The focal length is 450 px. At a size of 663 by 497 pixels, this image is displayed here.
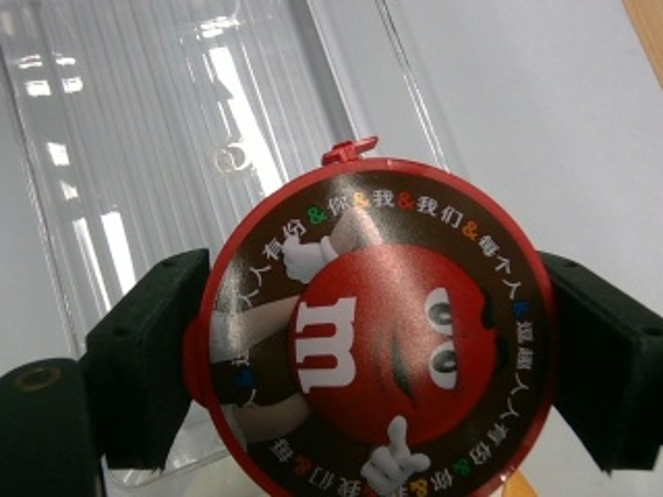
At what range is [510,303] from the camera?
7.0 centimetres

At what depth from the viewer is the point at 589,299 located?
7.1cm

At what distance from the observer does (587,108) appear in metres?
0.303

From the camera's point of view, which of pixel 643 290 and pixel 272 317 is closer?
pixel 272 317

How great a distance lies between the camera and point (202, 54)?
25.4 centimetres

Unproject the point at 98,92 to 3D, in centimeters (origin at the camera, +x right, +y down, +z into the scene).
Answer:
(-12.5, -8.4, 23.8)

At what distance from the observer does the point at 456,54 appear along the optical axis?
29.0 cm

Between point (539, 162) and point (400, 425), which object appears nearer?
point (400, 425)

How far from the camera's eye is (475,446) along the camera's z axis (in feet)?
0.231

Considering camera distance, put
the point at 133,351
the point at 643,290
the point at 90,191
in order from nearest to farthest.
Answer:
the point at 133,351 → the point at 90,191 → the point at 643,290

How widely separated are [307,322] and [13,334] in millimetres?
209

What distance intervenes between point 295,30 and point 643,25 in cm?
27.7

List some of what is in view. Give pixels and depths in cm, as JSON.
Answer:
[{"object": "tub", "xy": [373, 332], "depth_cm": 6.8}]

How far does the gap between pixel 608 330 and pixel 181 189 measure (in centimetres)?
21.5

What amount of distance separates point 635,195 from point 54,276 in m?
0.350

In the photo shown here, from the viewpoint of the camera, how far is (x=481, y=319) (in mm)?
69

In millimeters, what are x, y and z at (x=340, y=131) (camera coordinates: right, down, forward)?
(5, -68, 262)

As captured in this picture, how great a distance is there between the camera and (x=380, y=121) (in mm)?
269
